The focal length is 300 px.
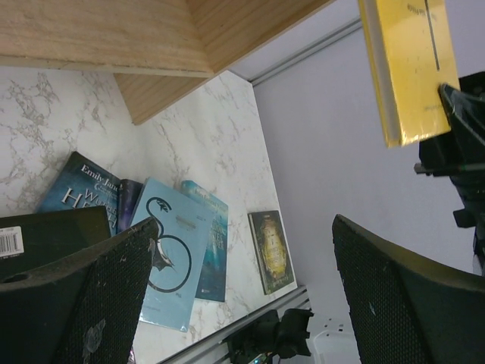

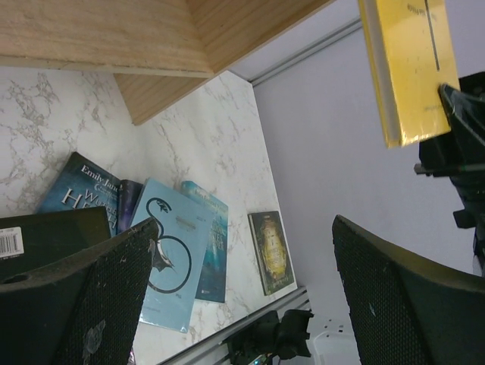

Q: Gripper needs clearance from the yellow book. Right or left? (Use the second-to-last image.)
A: left
